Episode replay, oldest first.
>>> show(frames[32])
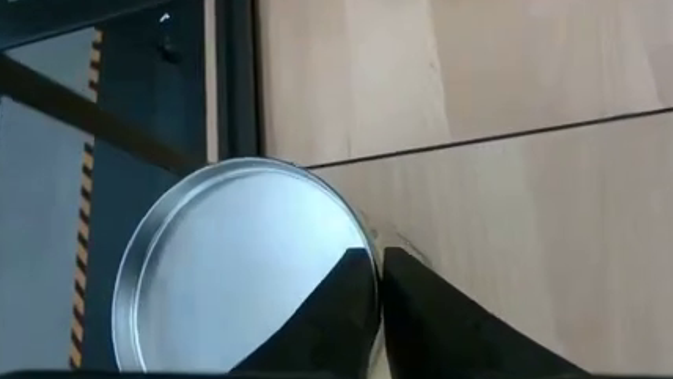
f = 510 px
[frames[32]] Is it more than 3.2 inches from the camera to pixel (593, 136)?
yes
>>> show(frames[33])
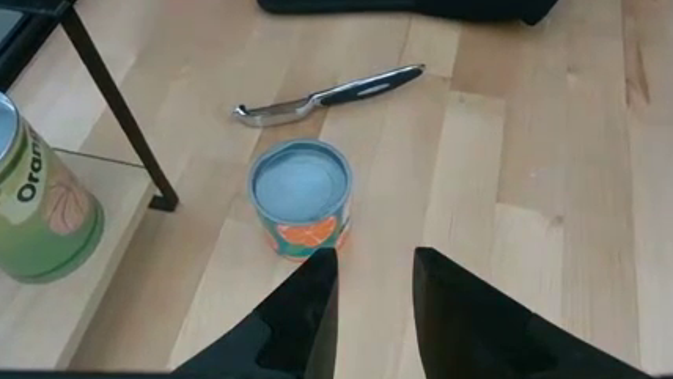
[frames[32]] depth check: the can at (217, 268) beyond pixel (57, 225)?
no
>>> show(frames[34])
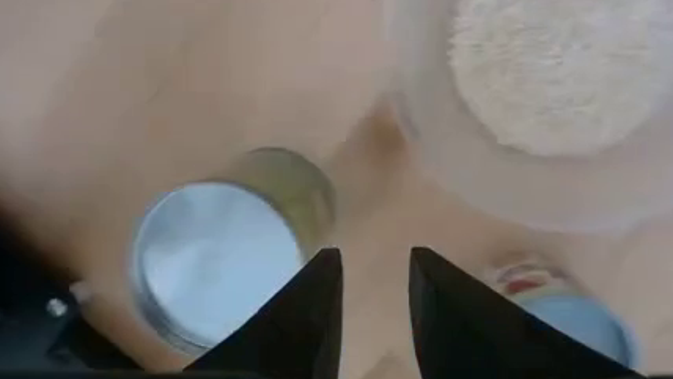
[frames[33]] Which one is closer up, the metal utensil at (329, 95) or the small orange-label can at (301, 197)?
the small orange-label can
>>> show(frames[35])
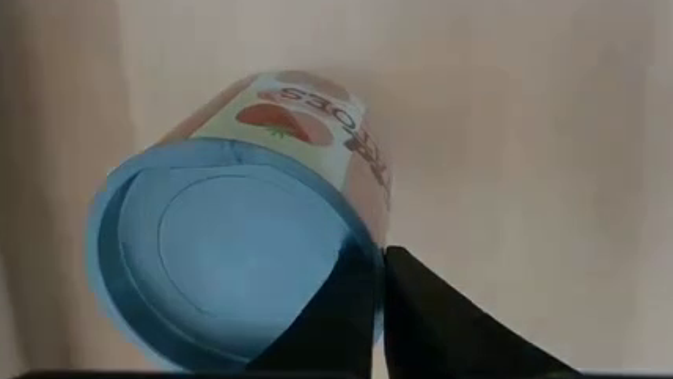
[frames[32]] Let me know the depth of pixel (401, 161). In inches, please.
Its depth is about 8.3 inches.
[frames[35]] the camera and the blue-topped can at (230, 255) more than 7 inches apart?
no
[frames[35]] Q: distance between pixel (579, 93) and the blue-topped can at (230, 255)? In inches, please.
Around 5.0 inches.
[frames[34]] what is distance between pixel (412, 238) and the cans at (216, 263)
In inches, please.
4.9 inches
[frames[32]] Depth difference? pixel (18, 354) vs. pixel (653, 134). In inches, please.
Just about 43.0 inches.
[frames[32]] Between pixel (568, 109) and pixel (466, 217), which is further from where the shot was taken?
Farther: pixel (568, 109)
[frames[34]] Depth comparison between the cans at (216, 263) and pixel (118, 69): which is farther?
My answer is pixel (118, 69).
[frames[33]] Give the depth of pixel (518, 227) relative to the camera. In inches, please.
The depth is 14.2 inches.
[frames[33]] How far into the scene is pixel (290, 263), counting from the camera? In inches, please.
About 13.8 inches.
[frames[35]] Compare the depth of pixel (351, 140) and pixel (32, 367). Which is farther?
The farther one is pixel (32, 367).
